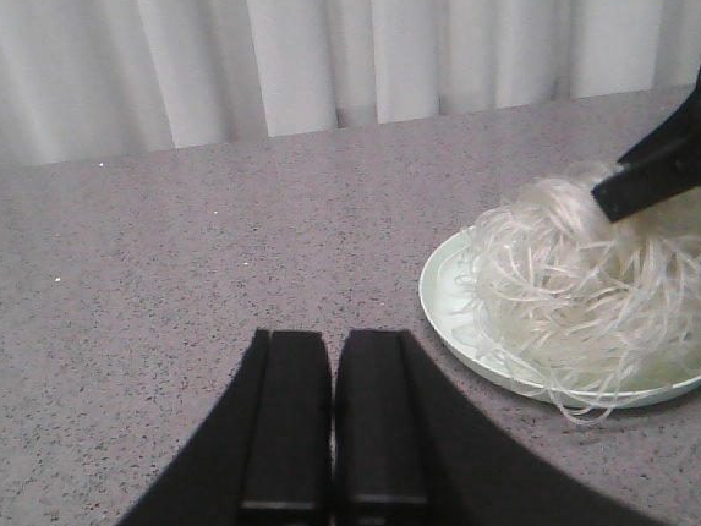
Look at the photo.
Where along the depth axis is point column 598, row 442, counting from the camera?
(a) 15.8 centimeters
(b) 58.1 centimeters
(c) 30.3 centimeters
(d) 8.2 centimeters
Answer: (c) 30.3 centimeters
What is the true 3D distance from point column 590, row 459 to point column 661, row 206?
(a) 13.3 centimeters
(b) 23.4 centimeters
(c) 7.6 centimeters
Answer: (a) 13.3 centimeters
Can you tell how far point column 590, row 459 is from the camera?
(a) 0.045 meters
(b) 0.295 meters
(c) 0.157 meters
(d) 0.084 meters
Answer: (b) 0.295 meters
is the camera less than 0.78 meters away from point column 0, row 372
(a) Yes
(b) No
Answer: (a) Yes
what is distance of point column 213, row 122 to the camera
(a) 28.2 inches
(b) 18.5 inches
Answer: (a) 28.2 inches
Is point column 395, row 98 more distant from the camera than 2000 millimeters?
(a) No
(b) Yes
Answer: (a) No
